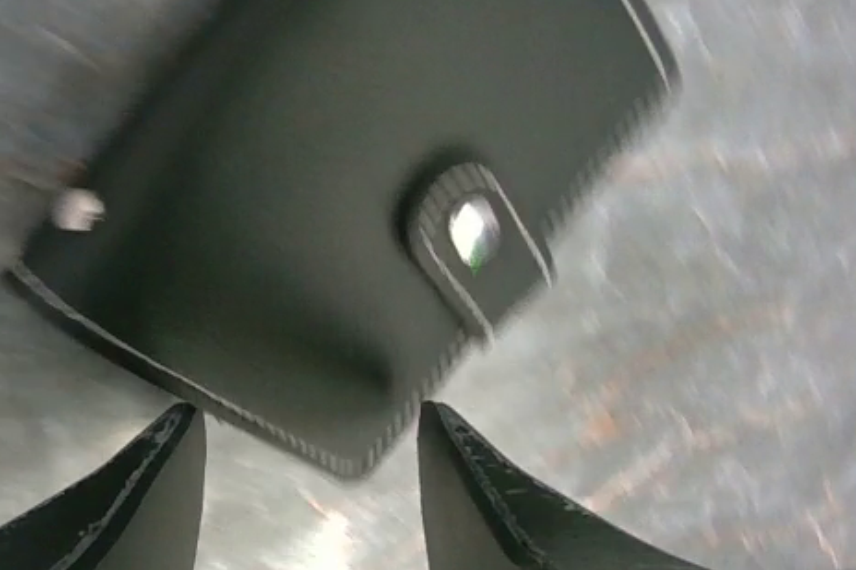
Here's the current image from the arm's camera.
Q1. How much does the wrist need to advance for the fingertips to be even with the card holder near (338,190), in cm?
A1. Along the gripper's pointing direction, the card holder near (338,190) lies ahead of the fingertips by 2.4 centimeters.

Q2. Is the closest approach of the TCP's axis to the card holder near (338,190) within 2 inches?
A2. yes

